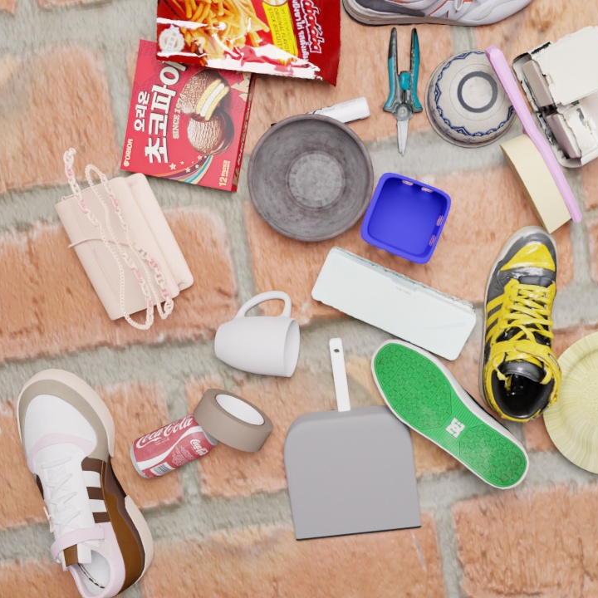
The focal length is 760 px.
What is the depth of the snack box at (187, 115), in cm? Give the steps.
Endpoints: (153, 41), (131, 172)
Physical size ≈ 15.9 cm
Size in the image = √((153 - 131)² + (172 - 41)²) = 133 px
Depth = focal length · physical size / size in the image = 760 · 15.9 / 133 = 90.9 cm
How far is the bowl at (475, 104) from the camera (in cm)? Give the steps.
Endpoints: (444, 60), (486, 145)
Physical size ≈ 11.2 cm
Size in the image = √((486 - 444)² + (145 - 60)²) = 95 px
Depth = focal length · physical size / size in the image = 760 · 11.2 / 95 = 89.6 cm
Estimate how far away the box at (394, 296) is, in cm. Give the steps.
Endpoints: (320, 269), (469, 335)
Physical size ≈ 19.9 cm
Size in the image = √((469 - 320)² + (335 - 269)²) = 163 px
Depth = focal length · physical size / size in the image = 760 · 19.9 / 163 = 92.8 cm
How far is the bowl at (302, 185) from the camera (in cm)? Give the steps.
Endpoints: (310, 113), (310, 242)
Physical size ≈ 15.3 cm
Size in the image = 242 - 113 = 129 px
Depth = focal length · physical size / size in the image = 760 · 15.3 / 129 = 90.1 cm
